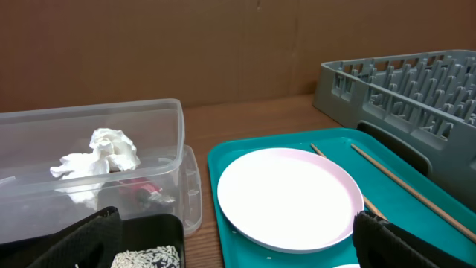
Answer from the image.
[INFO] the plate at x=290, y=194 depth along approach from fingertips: 19.3 centimeters.
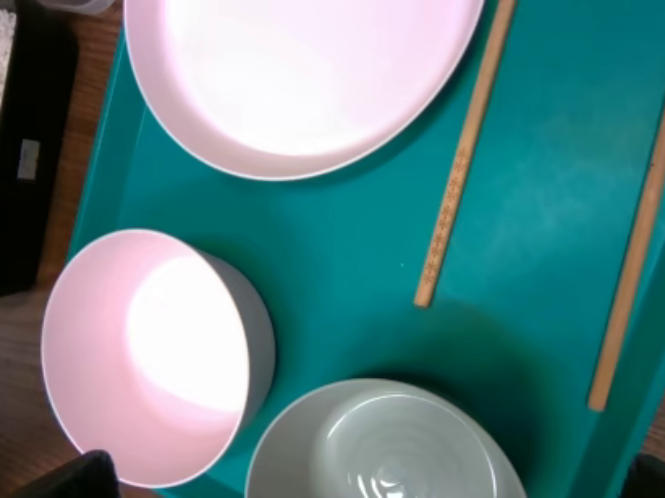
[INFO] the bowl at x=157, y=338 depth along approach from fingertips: 18.1 centimeters.
